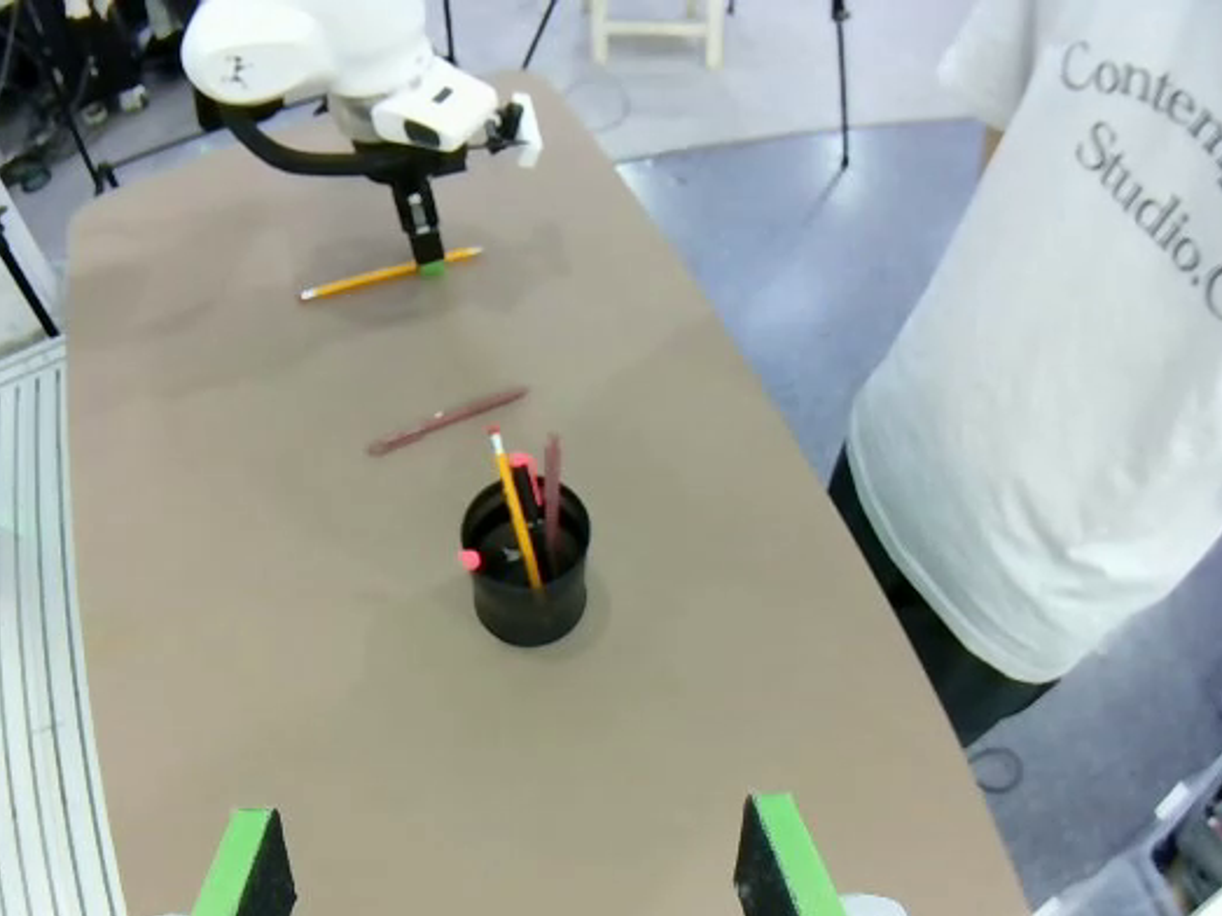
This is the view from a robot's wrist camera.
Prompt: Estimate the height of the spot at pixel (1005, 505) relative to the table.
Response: approx. 5 cm

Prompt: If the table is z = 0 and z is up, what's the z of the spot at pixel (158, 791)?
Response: approx. 0 cm

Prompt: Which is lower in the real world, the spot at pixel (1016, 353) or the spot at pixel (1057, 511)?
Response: the spot at pixel (1057, 511)

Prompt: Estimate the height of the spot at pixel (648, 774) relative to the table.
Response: approx. 0 cm

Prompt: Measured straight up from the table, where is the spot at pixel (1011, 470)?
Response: approx. 8 cm

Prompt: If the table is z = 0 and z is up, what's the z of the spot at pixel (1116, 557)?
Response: approx. 8 cm

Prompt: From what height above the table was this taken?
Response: approx. 57 cm

